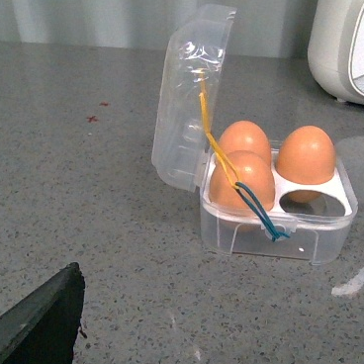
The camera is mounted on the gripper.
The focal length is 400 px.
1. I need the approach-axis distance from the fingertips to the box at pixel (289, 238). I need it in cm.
Approximately 11.7 cm.
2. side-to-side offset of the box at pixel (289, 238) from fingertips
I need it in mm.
Estimate: 40 mm right.
